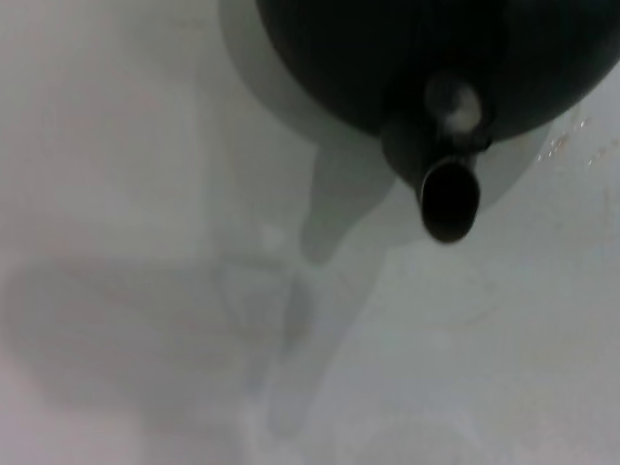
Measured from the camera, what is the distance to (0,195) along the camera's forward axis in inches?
9.76

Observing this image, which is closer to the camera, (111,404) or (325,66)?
(325,66)

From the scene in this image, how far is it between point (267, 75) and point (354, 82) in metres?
0.071

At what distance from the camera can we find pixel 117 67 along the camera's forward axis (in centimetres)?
26.3

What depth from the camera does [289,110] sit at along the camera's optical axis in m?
0.258

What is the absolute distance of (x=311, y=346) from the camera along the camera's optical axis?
23.3 centimetres

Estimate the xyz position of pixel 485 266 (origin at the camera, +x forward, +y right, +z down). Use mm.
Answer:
(241, 64, 12)

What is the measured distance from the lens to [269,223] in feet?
0.805

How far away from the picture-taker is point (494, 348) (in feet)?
0.763

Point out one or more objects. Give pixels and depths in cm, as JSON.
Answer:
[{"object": "teapot", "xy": [398, 45], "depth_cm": 18.6}]

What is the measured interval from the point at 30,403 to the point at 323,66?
151 mm

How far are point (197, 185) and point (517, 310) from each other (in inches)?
4.97

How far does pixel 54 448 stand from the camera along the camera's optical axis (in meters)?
0.223

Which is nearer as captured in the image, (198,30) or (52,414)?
(52,414)

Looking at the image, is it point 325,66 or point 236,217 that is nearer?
point 325,66

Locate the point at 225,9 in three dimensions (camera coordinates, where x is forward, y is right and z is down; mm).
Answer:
(270, -34, -91)

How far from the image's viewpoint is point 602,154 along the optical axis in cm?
25.3

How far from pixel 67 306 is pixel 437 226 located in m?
0.145
